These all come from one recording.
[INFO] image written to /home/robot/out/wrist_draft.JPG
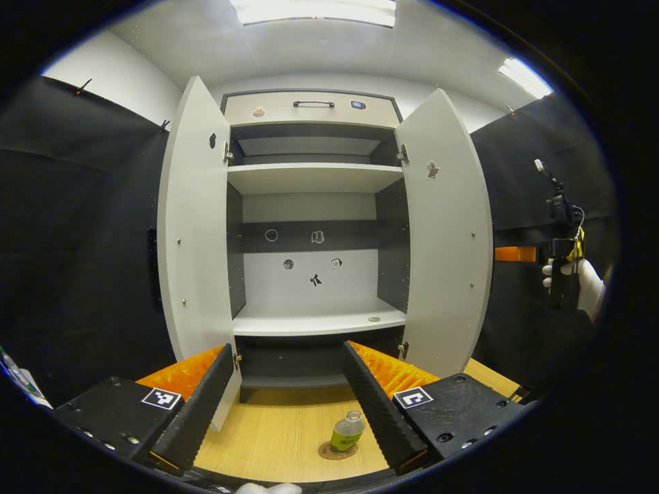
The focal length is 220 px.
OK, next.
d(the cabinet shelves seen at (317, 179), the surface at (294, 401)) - 0.806 m
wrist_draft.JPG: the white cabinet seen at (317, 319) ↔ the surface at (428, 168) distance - 0.526 m
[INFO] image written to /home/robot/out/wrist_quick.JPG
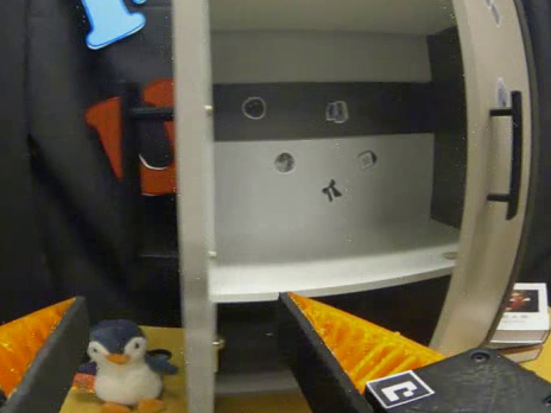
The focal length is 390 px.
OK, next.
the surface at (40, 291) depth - 1.021 m
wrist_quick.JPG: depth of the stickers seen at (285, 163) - 0.734 m
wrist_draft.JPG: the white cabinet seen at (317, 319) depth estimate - 0.590 m
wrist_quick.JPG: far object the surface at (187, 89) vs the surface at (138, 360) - the surface at (138, 360)
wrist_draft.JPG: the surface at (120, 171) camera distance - 0.580 m
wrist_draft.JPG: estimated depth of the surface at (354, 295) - 0.826 m
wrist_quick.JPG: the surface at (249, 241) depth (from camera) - 0.714 m
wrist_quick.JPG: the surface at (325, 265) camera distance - 0.587 m
